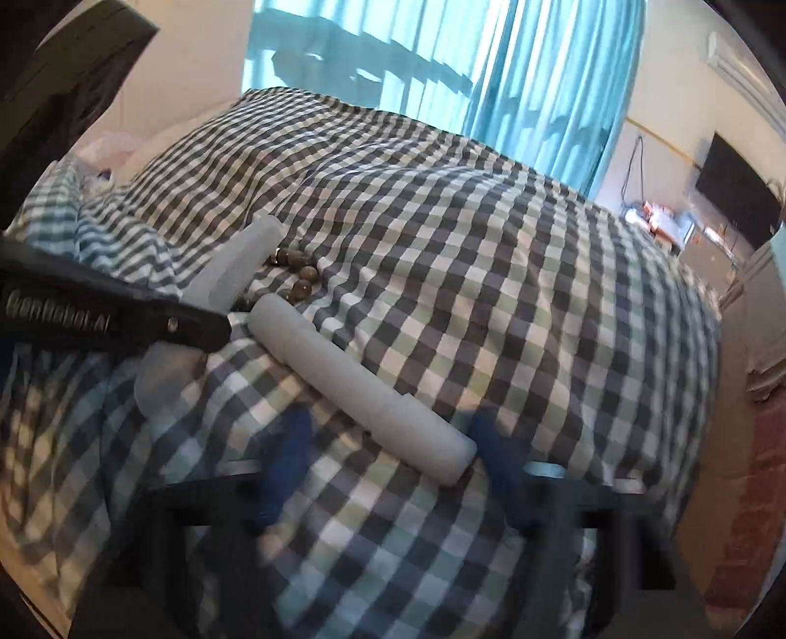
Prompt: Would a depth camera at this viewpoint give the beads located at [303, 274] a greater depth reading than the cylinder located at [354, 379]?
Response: yes

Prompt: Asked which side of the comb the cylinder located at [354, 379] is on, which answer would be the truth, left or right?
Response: right

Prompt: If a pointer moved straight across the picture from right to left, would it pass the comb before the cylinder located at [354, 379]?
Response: no

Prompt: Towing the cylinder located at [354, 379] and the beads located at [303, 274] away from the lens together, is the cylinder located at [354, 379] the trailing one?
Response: yes

